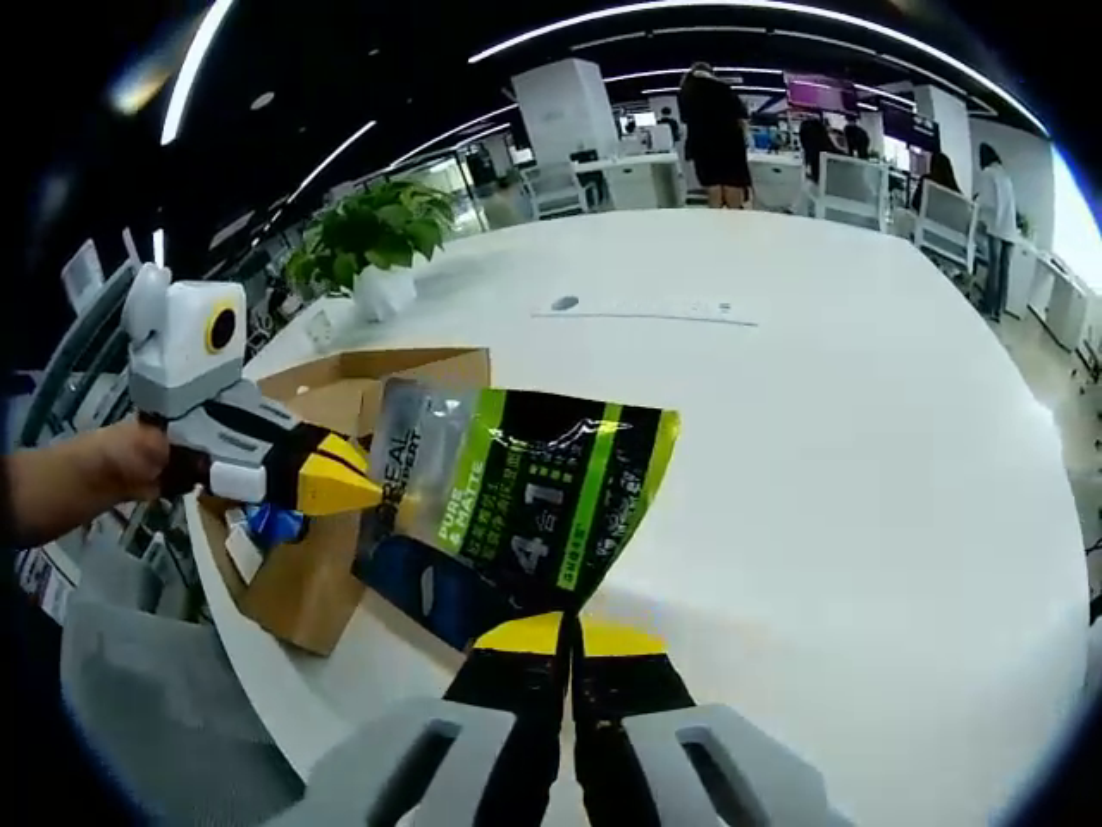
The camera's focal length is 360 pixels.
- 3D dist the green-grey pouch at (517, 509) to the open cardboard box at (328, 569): 18.4 centimetres
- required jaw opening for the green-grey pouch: 8.3 centimetres
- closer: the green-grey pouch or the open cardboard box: the green-grey pouch
